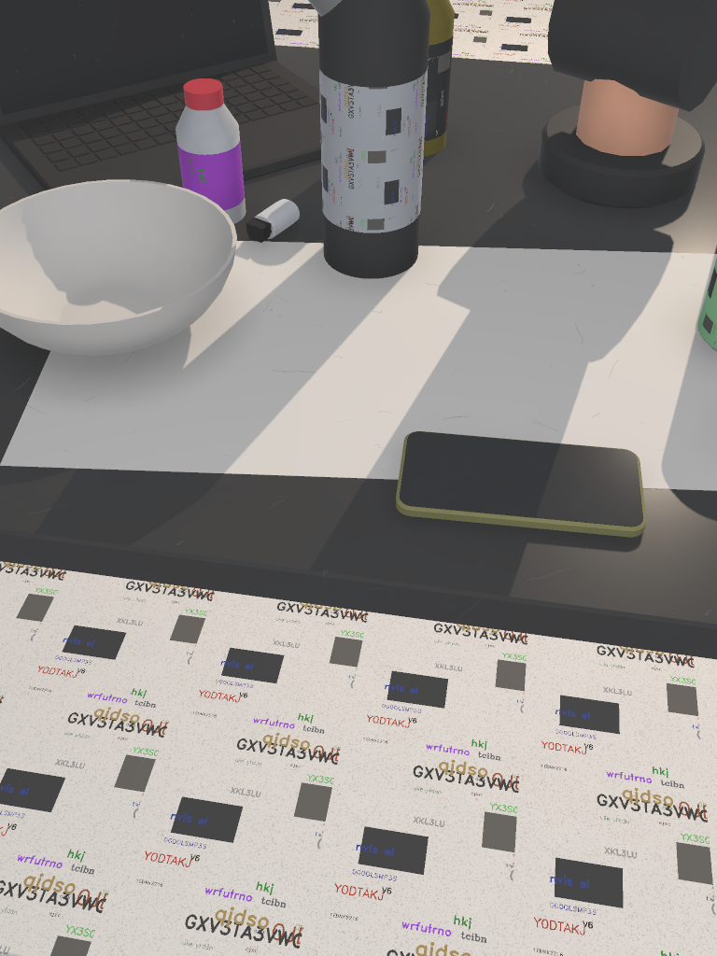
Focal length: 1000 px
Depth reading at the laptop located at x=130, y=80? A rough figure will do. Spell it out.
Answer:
Ninety-eight centimetres
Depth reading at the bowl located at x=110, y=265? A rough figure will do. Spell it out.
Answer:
Seventy-seven centimetres
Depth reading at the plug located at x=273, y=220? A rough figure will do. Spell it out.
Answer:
Eighty centimetres
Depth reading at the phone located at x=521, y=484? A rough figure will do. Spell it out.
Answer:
Sixty centimetres
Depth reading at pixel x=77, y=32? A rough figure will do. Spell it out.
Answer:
Ninety-four centimetres
